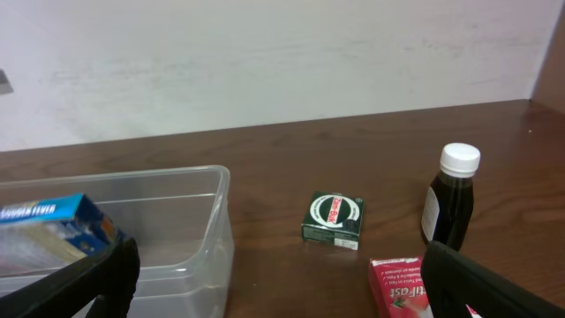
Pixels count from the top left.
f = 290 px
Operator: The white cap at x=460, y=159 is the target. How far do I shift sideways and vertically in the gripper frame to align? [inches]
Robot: 6.1 inches right, 1.3 inches down
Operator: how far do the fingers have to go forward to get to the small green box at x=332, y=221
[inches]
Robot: 7.3 inches
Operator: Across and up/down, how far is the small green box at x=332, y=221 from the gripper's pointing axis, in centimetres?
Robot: 5.6 centimetres right, 12.3 centimetres down
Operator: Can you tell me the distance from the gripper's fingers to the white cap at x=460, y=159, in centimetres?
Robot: 22.2 centimetres
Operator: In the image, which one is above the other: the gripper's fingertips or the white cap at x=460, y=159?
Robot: the white cap at x=460, y=159
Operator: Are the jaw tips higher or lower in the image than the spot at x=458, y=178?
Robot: lower
